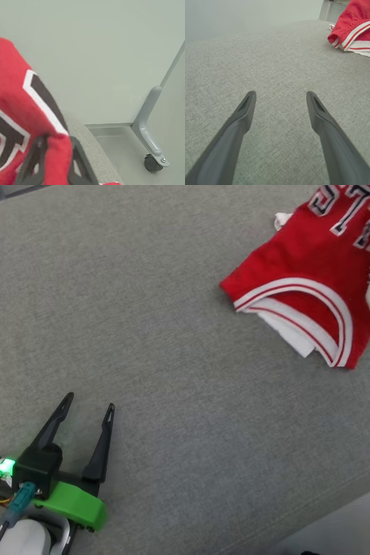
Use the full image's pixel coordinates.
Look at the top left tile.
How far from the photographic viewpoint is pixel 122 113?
0.94 meters

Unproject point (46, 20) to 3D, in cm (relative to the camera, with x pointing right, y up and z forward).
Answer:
(-10.8, 16.8, 61.4)

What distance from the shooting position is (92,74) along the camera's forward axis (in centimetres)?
77.1

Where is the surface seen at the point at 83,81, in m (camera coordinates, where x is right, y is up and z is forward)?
(-0.028, 0.031, 0.771)

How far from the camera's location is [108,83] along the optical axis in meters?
0.83

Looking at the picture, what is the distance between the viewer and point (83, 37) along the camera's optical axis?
686mm

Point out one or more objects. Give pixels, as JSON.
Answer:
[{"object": "caster leg", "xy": [151, 161]}]

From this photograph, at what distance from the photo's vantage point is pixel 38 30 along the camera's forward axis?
2.026ft

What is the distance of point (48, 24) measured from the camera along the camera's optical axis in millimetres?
622

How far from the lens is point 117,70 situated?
0.81m

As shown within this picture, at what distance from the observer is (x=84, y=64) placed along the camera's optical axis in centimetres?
74.0
